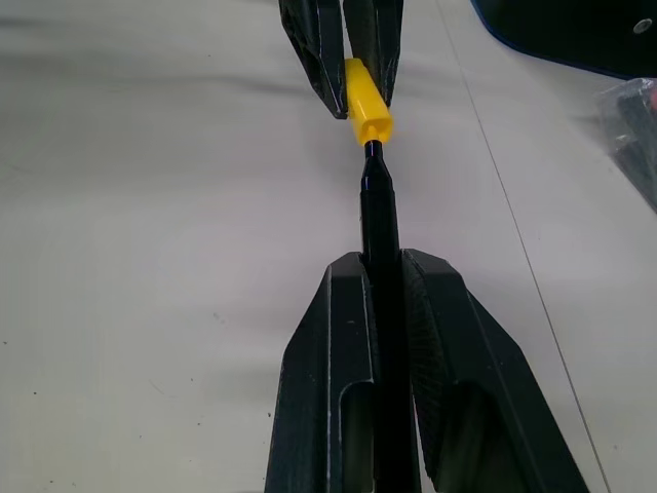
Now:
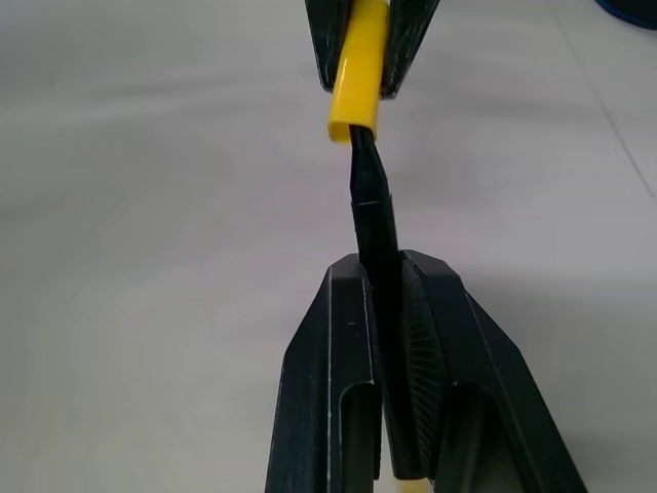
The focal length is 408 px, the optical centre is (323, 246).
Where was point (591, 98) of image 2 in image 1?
[475, 114]
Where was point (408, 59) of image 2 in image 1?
moved
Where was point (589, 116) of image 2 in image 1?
[472, 129]
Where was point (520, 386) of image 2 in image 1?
on the gripper
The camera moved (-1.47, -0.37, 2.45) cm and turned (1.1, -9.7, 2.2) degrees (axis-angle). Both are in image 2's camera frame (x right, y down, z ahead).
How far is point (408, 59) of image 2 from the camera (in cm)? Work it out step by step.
Match in image 1: it moved, so can't triangulate
Depth by eye: about 10.5 cm
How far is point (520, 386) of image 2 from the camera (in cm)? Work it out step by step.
Match in image 1: it moves with the camera, so can't triangulate
Depth by eye: about 6.0 cm
